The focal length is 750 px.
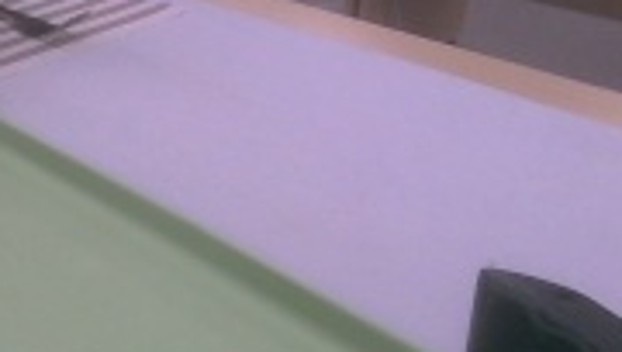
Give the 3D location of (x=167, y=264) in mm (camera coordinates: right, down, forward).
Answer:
(-58, 35, 299)

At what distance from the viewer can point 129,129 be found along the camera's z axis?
39.4cm

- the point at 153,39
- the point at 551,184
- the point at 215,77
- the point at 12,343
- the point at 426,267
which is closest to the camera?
the point at 12,343

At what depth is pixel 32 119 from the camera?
392 millimetres

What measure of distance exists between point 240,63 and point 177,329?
0.243m

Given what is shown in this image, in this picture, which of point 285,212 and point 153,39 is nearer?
point 285,212

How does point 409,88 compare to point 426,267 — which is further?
point 409,88

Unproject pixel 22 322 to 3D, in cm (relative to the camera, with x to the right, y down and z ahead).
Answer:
(-10.5, 5.3, 25.9)

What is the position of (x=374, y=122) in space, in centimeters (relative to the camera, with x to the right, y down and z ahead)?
(3.2, -2.8, 42.8)

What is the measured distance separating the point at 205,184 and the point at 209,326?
10.1cm

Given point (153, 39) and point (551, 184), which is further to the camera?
point (153, 39)

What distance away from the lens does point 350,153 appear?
0.399 m

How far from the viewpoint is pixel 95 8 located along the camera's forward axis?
53.5cm

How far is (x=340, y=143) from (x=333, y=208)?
0.061m

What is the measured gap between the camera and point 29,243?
29.7 cm

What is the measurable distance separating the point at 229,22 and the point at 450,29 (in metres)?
0.579

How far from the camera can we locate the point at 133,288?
11.15 inches

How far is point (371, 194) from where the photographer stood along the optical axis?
0.368 metres

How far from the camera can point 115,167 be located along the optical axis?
360 mm

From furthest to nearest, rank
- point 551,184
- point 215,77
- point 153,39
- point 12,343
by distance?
point 153,39
point 215,77
point 551,184
point 12,343

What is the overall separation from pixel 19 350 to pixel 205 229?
91mm

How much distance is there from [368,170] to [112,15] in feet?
0.798

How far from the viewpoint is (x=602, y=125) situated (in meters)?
0.453
